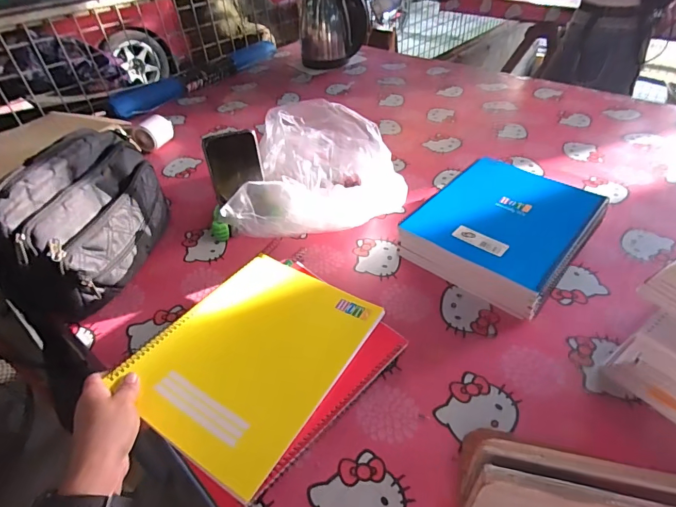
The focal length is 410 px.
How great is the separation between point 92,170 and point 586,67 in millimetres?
1667

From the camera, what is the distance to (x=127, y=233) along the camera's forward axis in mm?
568

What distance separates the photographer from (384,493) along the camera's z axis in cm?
38.1

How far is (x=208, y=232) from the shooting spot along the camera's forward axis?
2.235ft

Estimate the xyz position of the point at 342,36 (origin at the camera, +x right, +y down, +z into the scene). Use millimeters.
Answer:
(13, -651, 1234)

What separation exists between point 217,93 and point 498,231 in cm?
92.6

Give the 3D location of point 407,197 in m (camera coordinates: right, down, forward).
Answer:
(0.122, -0.097, 0.711)

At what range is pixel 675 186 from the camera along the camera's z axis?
2.322ft

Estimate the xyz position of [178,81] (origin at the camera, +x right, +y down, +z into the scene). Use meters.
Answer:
(-0.434, -0.467, 1.121)

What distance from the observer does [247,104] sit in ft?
3.618

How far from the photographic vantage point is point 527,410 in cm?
43.1

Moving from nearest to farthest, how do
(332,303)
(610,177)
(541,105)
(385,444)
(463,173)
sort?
(385,444), (332,303), (463,173), (610,177), (541,105)

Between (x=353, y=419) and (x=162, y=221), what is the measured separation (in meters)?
0.445

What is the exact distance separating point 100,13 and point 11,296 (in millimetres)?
879

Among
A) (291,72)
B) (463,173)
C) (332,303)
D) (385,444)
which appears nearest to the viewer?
(385,444)

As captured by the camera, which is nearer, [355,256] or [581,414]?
[581,414]

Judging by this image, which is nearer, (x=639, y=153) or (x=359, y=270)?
(x=359, y=270)

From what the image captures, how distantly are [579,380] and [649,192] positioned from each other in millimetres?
442

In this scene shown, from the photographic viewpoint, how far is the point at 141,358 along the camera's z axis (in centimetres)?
44.8

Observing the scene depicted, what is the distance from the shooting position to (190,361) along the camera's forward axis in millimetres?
456

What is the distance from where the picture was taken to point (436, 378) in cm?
46.4

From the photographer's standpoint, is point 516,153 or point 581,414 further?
point 516,153

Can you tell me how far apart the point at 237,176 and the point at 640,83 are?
1828 millimetres
